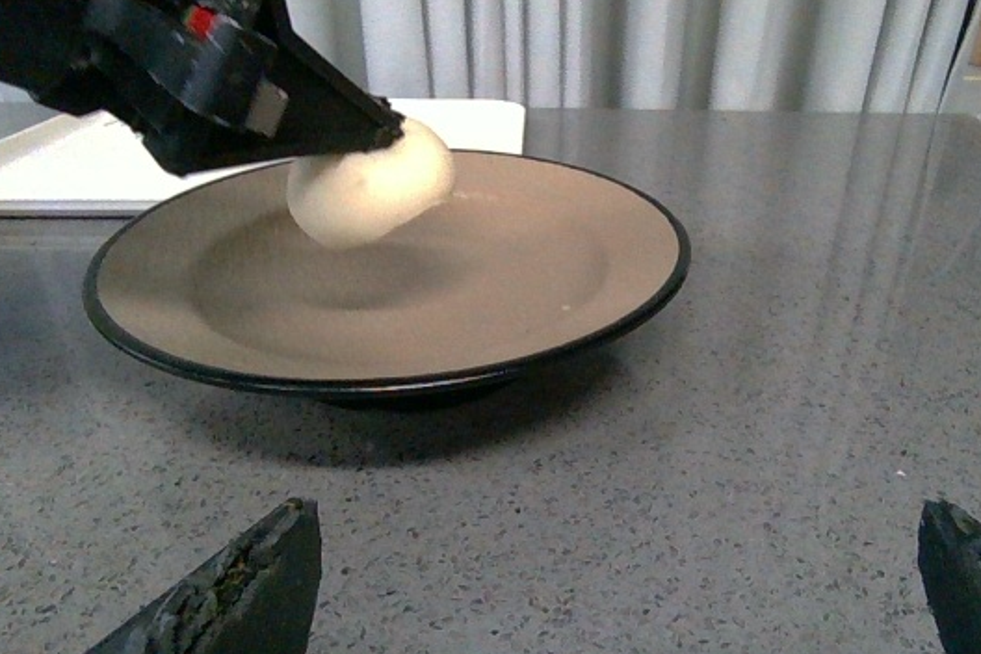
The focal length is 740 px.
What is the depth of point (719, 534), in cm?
21.9
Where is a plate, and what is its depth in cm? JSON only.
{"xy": [547, 259], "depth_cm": 32.6}
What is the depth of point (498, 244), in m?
0.342
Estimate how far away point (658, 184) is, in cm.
50.9
